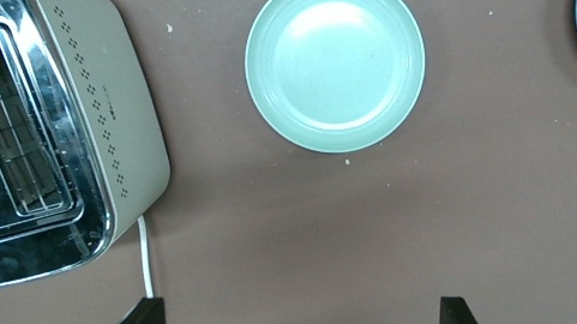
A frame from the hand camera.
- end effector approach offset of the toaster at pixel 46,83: 19.0 cm.
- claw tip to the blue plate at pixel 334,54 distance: 39.4 cm.
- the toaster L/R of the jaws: Left.
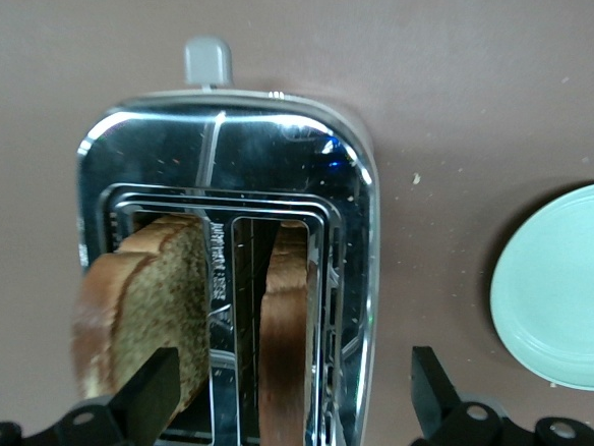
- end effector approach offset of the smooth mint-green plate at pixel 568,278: 19.4 cm.
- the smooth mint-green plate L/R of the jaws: Right.
